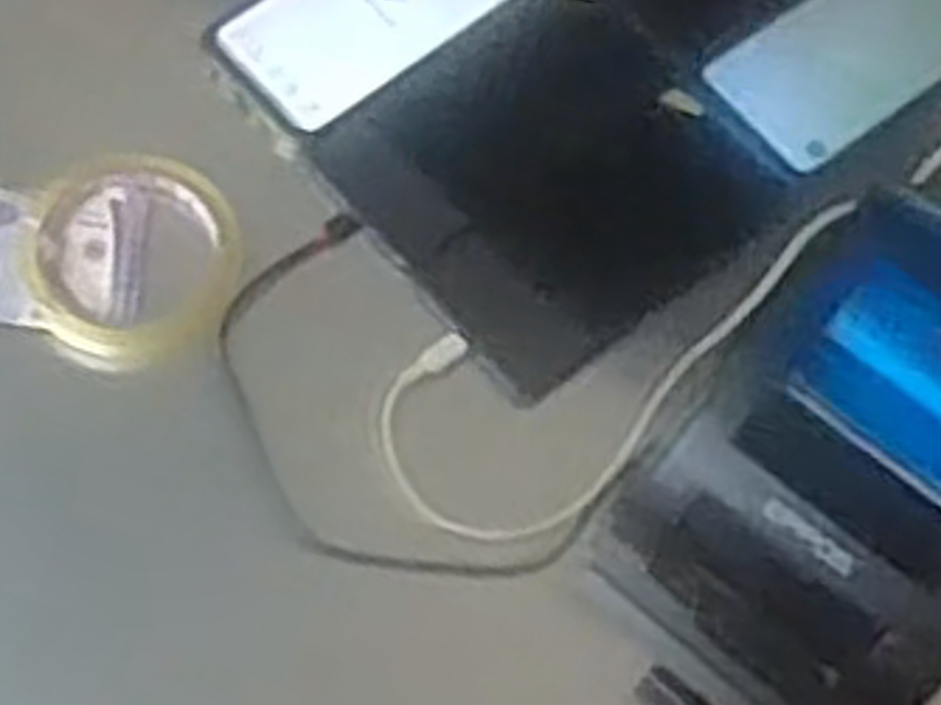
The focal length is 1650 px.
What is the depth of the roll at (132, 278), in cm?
73.7
